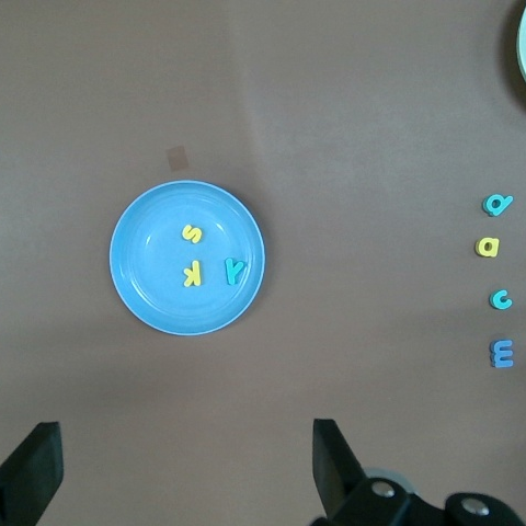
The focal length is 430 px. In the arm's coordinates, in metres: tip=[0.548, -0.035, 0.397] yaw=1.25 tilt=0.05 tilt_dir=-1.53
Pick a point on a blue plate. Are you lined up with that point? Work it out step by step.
Blue plate: at (147, 296)
Where the gripper would land: (221, 283)
Offset right in the picture: about -0.098 m
Offset up in the picture: about -0.016 m
Picture right, in the arm's axes = (cos(yaw), sin(yaw)) = (cos(1.25), sin(1.25)) = (0.315, 0.949)
Picture up, in the arm's axes = (-sin(yaw), cos(yaw)) = (-0.949, 0.315)
Move = offset right * picture right + offset up * picture up = -0.098 * (0.315, 0.949) + (-0.016) * (-0.949, 0.315) = (-0.016, -0.098) m
Target = tip + move = (0.548, -0.035) + (-0.016, -0.098) = (0.532, -0.133) m
Length of the move = sqrt((-0.016)^2 + (-0.098)^2) = 0.099 m
Lined up (within 0.02 m)? 0.099 >= 0.02, so no
